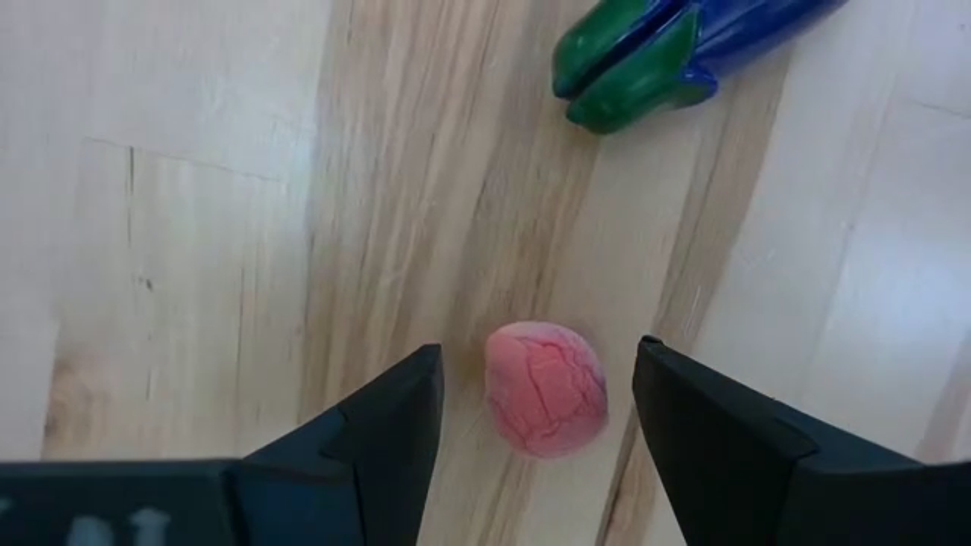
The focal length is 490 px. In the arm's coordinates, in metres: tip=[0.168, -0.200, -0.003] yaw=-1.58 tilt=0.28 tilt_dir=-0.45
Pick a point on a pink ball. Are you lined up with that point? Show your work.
Pink ball: pixel (543, 372)
Where the gripper would land: (535, 363)
Gap right in the image: about 0.001 m
Gap up in the image: about -0.001 m
Image right, in the arm's axes = (cos(yaw), sin(yaw)) = (cos(-1.58), sin(-1.58)) = (-0.009, -1.000)
Image up, in the arm's axes = (-sin(yaw), cos(yaw)) = (1.000, -0.009)
Move = gap right * image right + gap up * image up = 0.001 * (-0.009, -1.000) + (-0.001) * (1.000, -0.009) = (-0.001, -0.001) m
Target = tip + move = (0.168, -0.200) + (-0.001, -0.001) = (0.167, -0.201) m
Length of the move = sqrt((-0.001)^2 + (-0.001)^2) = 0.001 m
Lined up (within 0.02 m)? 0.001 < 0.02, so yes
